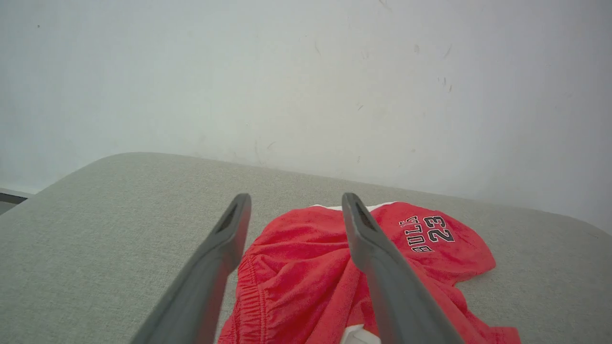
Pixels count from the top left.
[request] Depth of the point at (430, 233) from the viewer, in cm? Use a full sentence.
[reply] Relative to the camera, the point at (430, 233) sits at a depth of 28.7cm.
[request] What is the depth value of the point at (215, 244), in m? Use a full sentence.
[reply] In camera coordinates, the point at (215, 244) has a depth of 0.074m.
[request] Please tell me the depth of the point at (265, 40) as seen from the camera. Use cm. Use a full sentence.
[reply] The point at (265, 40) sits 49.2cm from the camera.
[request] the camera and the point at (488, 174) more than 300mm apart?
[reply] yes
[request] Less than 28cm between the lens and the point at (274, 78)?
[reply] no
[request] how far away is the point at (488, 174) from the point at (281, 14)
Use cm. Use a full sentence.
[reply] The estimated distance from the point at (488, 174) to the point at (281, 14) is 63.3cm.
